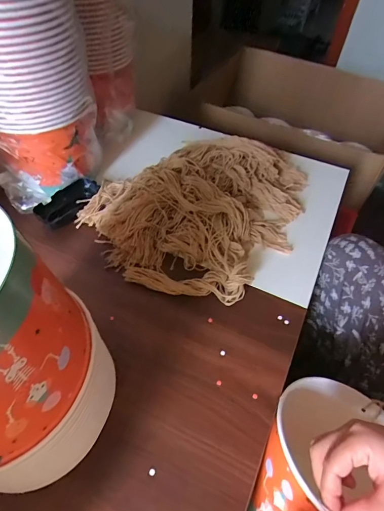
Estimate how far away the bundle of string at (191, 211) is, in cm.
52.8
